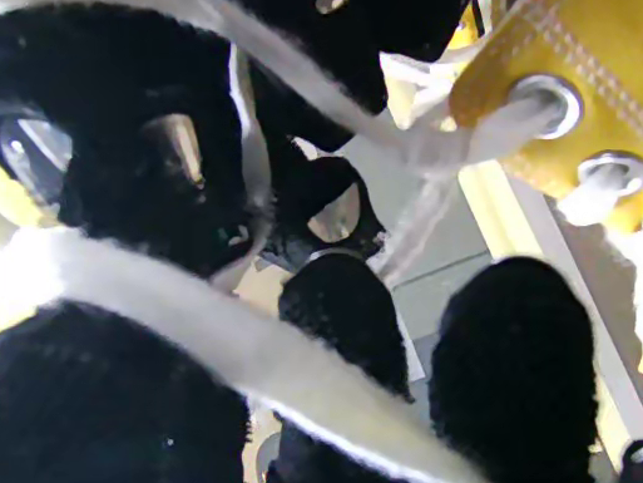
Prompt: So how far away from us is pixel [588, 1] in this picture, in centimetres? A rough figure will do. Return JSON.
Response: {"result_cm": 10}

Prompt: Looking at this photo, is pixel [534, 424] or pixel [47, 49] farther from where the picture was taken? Return JSON.
Response: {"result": "pixel [47, 49]"}

Prompt: Estimate how far from the lens pixel [542, 395] is. Use centimetres. A rough figure will do. Return JSON.
Response: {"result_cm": 10}

Prompt: Estimate the distance between the camera and pixel [505, 123]. Use centimetres. A rough figure will do. Return JSON.
Response: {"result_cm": 11}

Prompt: How far does pixel [542, 395] sit from pixel [588, 1], in centimetres? A rough figure will do. Return JSON.
Response: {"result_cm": 6}

Prompt: i need the depth for pixel [529, 141]
Use centimetres. A rough figure will do. Return JSON.
Response: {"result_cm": 11}

